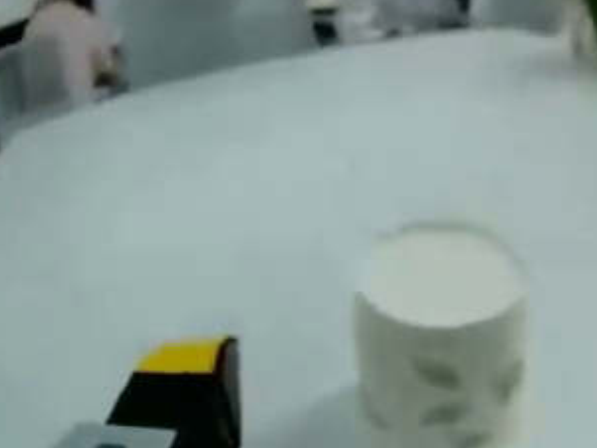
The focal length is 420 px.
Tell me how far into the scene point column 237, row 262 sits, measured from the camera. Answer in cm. 28.2 cm.
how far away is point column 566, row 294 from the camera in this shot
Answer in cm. 19.8 cm.
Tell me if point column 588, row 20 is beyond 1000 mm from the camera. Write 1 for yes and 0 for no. 0
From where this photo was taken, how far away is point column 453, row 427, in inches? 4.9 in.
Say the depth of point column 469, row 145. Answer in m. 0.380 m.
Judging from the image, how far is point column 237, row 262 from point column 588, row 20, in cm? 71.4 cm.
